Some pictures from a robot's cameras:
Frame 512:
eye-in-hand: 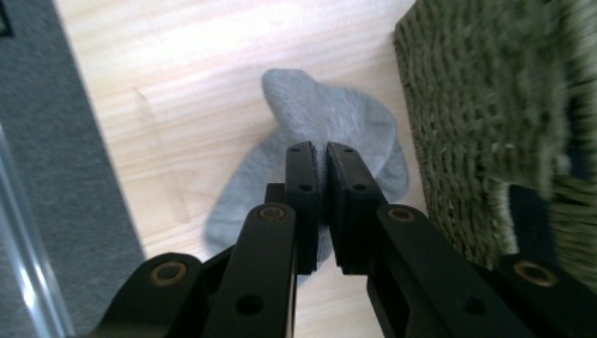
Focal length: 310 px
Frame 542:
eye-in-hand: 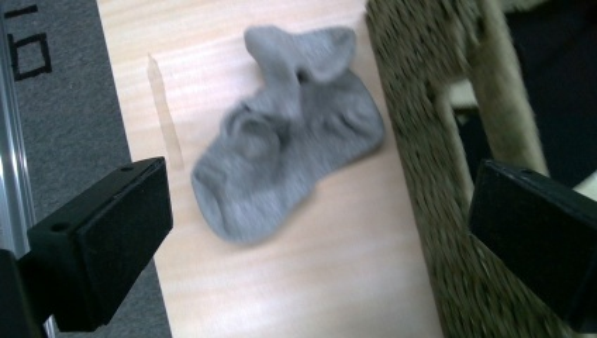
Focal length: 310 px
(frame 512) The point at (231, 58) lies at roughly 19.0 centimeters from the camera.
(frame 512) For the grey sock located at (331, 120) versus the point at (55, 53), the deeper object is the point at (55, 53).
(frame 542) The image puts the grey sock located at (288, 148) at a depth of 21.3 centimeters.
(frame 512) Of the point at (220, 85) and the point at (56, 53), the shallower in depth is the point at (220, 85).
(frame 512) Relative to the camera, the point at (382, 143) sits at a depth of 17.9 centimeters.
